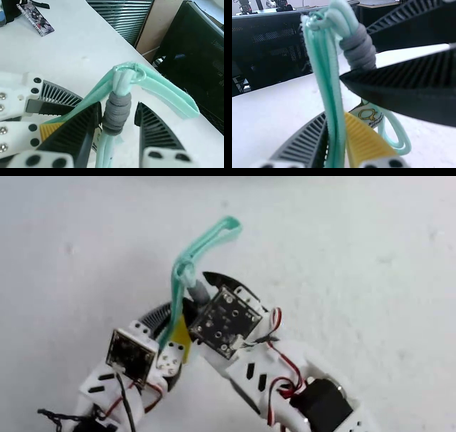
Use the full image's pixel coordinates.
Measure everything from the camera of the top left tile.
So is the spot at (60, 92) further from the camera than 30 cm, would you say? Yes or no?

no

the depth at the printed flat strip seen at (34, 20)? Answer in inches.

I'd say 17.2 in.

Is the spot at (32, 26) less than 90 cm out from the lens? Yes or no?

yes

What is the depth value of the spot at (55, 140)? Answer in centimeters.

The depth is 8.8 cm.

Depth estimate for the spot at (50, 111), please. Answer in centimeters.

Approximately 14.3 cm.

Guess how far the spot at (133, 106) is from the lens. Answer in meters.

0.390 m or so.

